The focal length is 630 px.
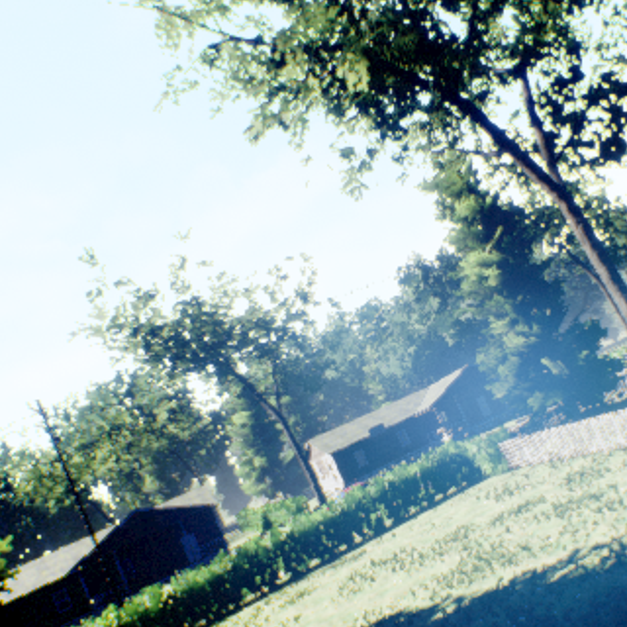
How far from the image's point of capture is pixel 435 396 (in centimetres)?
6083

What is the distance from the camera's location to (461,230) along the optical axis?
32.9 metres

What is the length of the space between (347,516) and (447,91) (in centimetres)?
1766

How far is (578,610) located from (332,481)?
2269 inches

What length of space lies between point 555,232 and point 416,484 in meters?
33.7

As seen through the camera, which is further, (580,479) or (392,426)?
(392,426)

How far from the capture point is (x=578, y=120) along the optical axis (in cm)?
2062

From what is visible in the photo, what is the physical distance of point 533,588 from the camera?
1094cm

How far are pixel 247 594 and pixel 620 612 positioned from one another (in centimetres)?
2093

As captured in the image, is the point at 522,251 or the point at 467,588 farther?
the point at 522,251

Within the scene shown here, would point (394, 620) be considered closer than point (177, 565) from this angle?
Yes

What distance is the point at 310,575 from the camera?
24751mm

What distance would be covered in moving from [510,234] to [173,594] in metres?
23.5

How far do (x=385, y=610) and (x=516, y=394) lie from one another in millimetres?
18997

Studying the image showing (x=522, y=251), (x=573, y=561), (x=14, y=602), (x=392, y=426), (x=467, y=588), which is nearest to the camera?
(x=573, y=561)

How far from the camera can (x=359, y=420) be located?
6741cm

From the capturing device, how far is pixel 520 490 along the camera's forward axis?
21.0 m

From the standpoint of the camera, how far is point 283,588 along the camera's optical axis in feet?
80.4

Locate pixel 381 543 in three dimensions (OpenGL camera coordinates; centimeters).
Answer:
(275, -914, -2404)

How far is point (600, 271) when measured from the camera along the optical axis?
19257 millimetres

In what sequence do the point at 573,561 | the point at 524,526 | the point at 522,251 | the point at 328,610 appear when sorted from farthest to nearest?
the point at 522,251 > the point at 328,610 > the point at 524,526 > the point at 573,561

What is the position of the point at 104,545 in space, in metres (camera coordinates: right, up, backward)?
(-15.05, -17.35, -48.11)

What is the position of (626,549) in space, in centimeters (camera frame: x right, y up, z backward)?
(580, -439, -1059)
